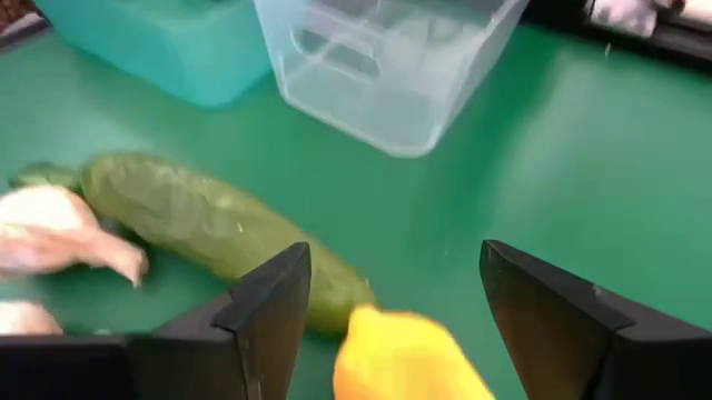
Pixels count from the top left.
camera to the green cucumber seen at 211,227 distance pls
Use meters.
0.170 meters
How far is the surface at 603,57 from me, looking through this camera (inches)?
12.9 inches
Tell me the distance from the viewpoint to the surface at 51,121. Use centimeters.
24.2 centimeters
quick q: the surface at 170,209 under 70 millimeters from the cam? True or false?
false
